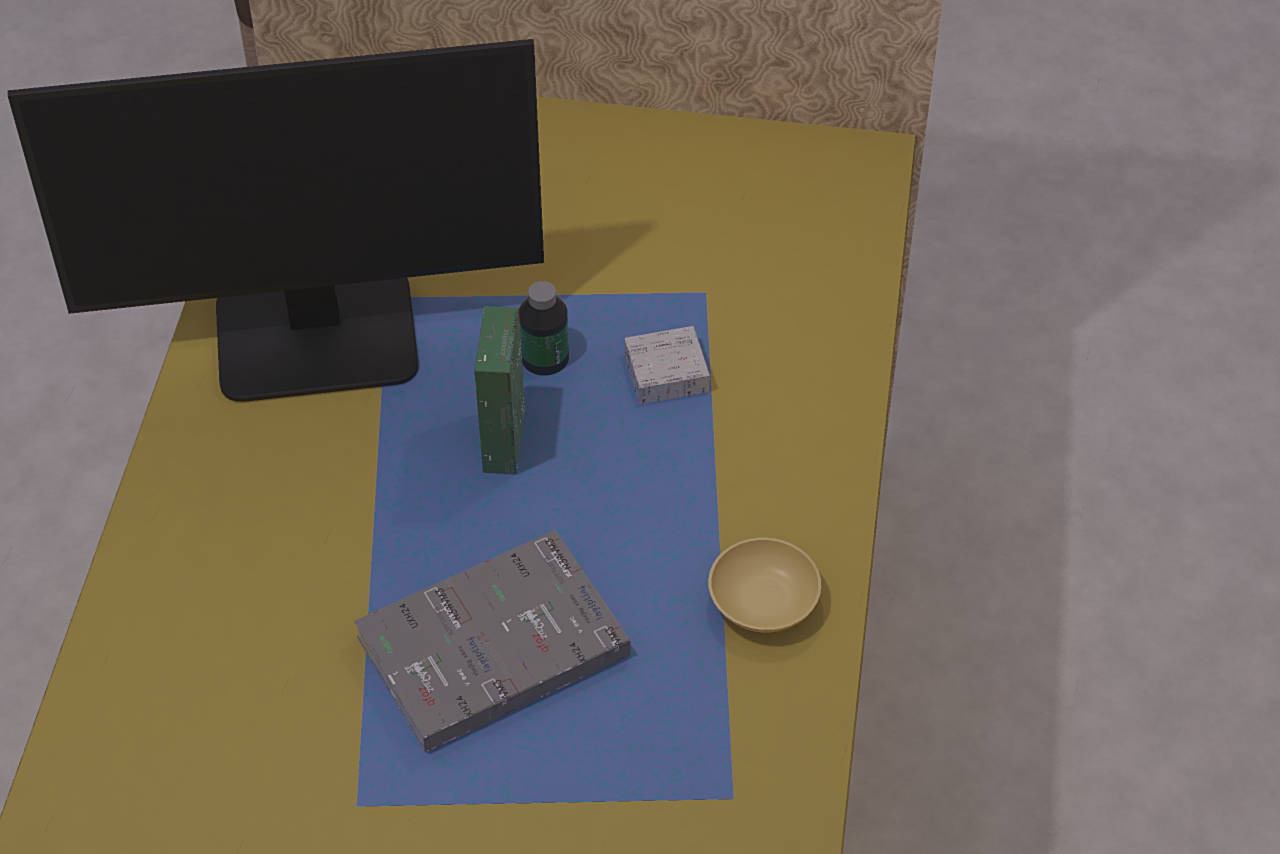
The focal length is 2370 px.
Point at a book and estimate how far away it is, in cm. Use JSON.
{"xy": [491, 639], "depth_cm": 237.5}
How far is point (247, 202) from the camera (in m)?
2.481
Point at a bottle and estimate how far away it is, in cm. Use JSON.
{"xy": [544, 330], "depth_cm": 257.0}
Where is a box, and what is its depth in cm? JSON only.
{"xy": [500, 389], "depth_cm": 243.1}
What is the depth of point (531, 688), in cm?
234.2
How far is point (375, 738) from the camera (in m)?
2.333
